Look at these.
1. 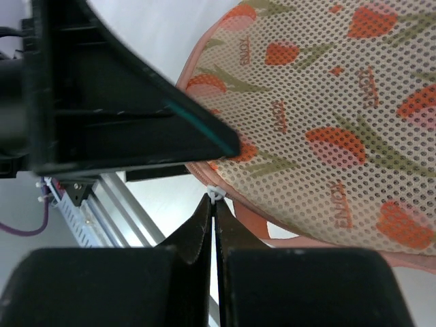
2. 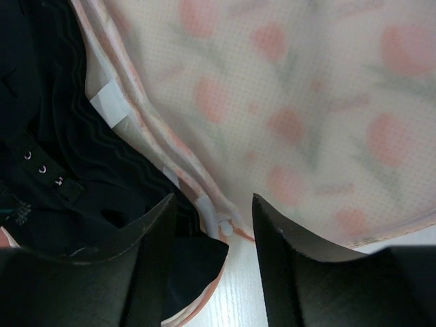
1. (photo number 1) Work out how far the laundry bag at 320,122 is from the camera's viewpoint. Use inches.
Looks like 5.4 inches.
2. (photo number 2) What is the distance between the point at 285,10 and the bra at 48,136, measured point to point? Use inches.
I'd say 6.9 inches.
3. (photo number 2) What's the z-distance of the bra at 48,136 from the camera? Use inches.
7.4 inches.
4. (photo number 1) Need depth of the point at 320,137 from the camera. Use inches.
I'd estimate 5.3 inches.
